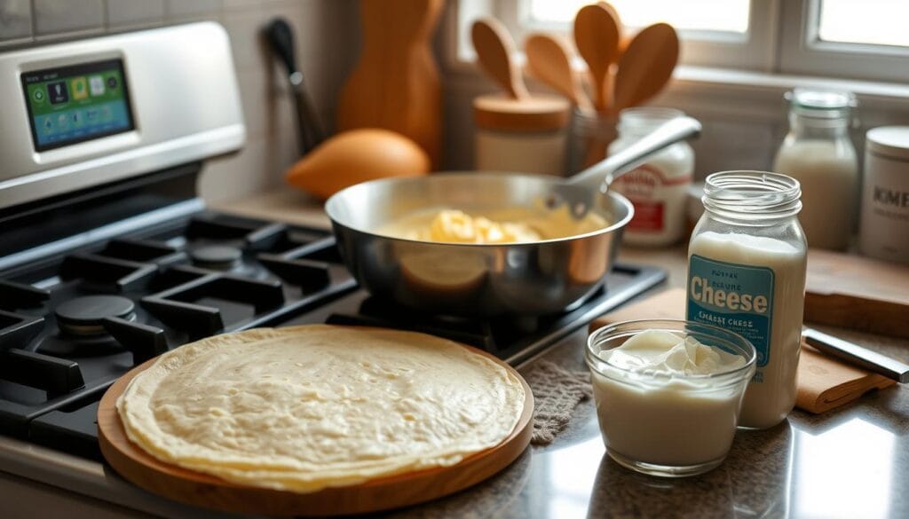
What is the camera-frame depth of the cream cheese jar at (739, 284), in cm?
89.0
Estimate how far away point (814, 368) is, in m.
0.984
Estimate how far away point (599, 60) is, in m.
1.468
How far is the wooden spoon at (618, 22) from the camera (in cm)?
149.8
